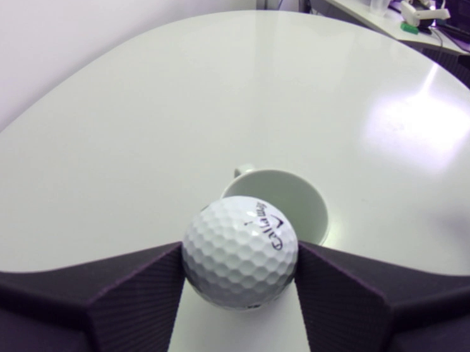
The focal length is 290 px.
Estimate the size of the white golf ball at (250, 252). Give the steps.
Physical size: about 4.8 cm
Edge pixels: (182, 252), (297, 252)
Size in the image = 297 - 182 = 115 px
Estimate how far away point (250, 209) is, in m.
0.121
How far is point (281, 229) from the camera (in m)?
0.119
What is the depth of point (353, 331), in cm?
6.5
